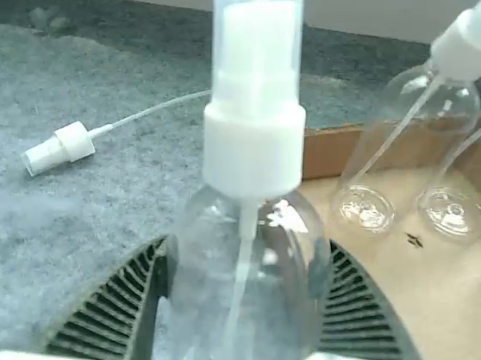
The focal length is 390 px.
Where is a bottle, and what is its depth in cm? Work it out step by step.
Position in the image: (427, 111)
Opposite edges: (381, 96), (452, 149)
Size in the image = sqrt((452 - 381)^2 + (149 - 96)^2) = 89 px
Real size ≈ 4.1 cm
Distance = focal length * real size / size in the image = 390 * 4.1 / 89 = 18.0 cm
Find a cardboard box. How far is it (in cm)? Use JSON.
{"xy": [430, 282], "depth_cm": 20.8}
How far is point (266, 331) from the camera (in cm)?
8.8
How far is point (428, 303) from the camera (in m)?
0.20
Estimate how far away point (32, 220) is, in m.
0.22
